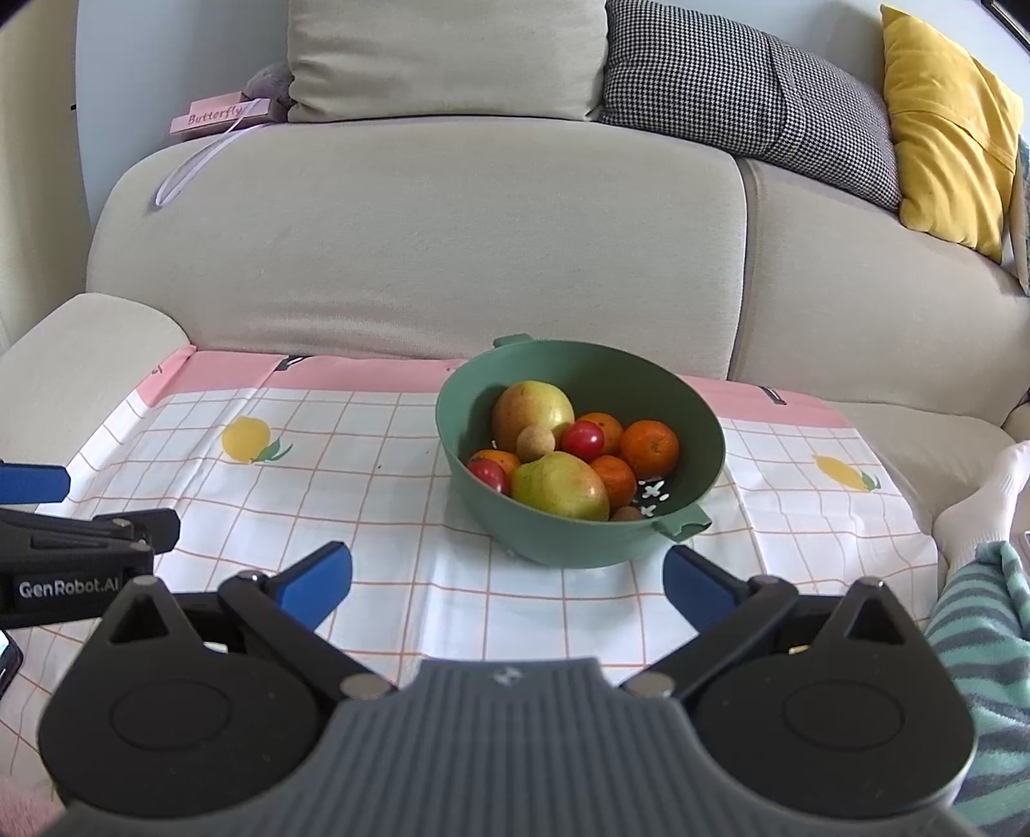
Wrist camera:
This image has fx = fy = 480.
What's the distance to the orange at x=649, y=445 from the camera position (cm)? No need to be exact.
Around 34 cm.

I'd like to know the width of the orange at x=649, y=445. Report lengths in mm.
Somewhere near 41 mm.

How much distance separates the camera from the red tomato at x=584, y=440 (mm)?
Depth: 341 mm.

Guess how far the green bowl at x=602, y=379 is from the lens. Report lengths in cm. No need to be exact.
It's about 39 cm away.

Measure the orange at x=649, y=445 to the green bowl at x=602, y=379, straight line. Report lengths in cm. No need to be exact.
Roughly 8 cm.

